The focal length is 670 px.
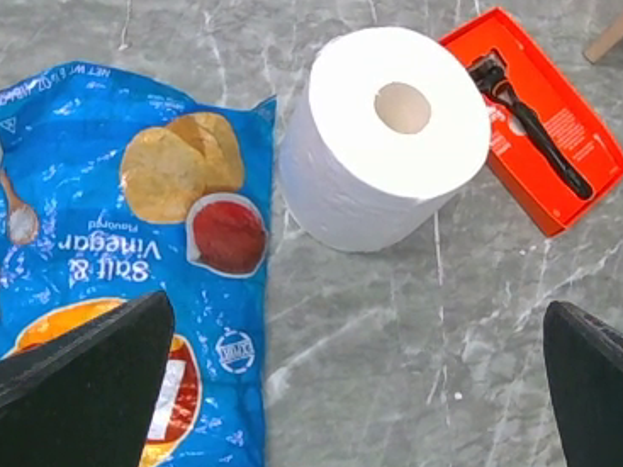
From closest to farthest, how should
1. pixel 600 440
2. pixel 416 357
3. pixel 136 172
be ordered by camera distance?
pixel 600 440, pixel 136 172, pixel 416 357

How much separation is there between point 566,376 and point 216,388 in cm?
27.2

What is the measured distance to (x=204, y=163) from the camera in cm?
40.3

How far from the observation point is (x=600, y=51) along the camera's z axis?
1.799ft

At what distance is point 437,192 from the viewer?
36.4 cm

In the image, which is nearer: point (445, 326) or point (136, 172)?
point (136, 172)

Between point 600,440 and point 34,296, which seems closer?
point 600,440

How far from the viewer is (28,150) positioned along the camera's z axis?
382mm

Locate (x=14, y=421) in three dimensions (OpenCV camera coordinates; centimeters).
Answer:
(-3.9, 2.5, 9.2)

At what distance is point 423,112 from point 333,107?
2.21 inches

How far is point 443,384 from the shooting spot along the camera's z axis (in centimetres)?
43.5

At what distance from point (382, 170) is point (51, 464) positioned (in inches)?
10.94

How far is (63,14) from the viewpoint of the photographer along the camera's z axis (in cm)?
46.1

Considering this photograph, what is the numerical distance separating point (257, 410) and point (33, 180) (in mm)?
176

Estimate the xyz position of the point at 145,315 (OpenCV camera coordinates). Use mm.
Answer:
(-34, 17, 139)

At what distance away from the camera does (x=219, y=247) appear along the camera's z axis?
0.401 m

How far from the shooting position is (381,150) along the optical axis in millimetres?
364

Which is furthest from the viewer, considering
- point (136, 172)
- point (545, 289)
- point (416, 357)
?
point (545, 289)

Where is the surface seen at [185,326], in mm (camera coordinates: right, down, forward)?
(-69, 52, 378)

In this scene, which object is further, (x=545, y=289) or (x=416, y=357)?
(x=545, y=289)

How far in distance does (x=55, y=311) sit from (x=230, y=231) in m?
0.105

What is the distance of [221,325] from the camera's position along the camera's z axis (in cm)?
38.6

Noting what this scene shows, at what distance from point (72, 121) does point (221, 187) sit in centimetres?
9.0
